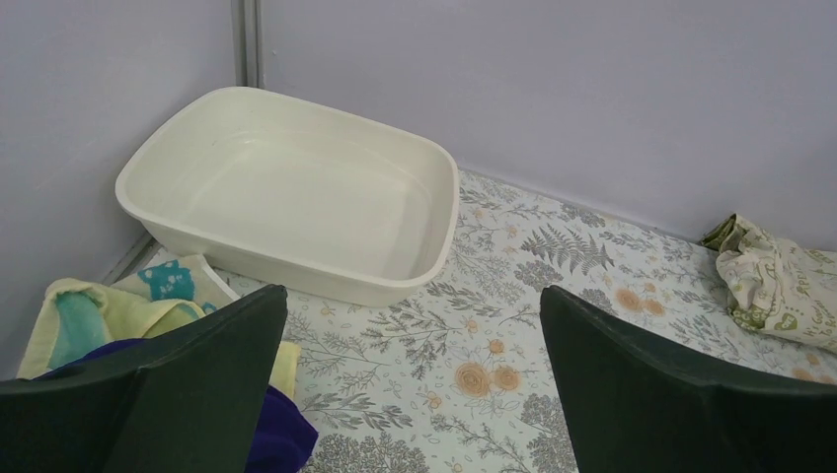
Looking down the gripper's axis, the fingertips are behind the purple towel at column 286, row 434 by 0.017 metres.
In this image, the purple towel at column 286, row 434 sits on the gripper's left.
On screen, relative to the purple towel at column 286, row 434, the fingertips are higher.
